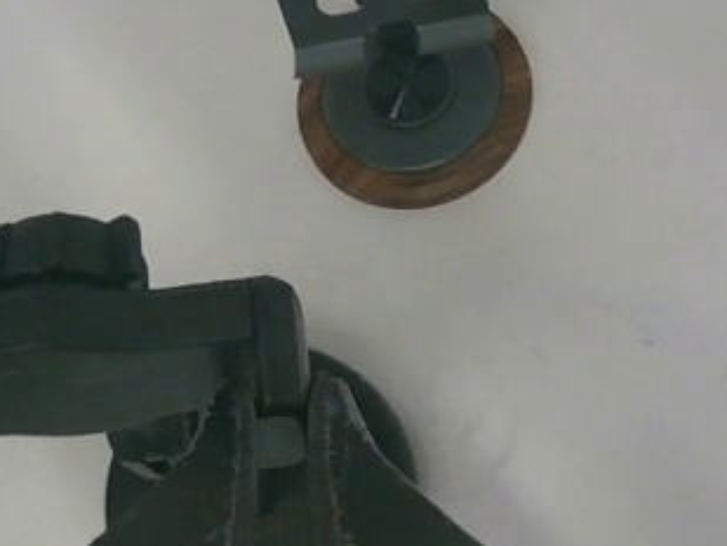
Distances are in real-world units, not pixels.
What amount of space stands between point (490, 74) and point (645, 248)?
88 millimetres

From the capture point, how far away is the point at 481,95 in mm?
359

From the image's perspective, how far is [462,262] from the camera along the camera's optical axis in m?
0.352

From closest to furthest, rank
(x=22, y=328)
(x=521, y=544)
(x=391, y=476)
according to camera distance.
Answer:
(x=391, y=476), (x=22, y=328), (x=521, y=544)

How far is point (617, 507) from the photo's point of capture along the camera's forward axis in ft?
1.036

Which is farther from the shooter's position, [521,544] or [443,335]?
[443,335]

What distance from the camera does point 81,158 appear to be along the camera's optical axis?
1.300 ft

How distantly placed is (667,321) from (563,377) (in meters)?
0.041

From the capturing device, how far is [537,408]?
33.1cm

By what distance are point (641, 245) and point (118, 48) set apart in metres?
0.240

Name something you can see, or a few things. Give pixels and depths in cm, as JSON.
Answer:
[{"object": "clamp holder", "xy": [45, 363], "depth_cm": 13.3}]

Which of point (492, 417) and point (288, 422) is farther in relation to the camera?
point (492, 417)

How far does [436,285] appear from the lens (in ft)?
1.151

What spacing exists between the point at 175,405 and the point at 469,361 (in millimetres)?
205

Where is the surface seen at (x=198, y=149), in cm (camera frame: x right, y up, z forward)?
(-7.0, 5.2, 38.7)

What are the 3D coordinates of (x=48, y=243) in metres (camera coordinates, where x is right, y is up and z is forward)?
(-0.050, 0.005, 0.141)

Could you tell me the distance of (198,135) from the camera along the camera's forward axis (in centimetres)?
38.9

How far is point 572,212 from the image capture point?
35.0 centimetres
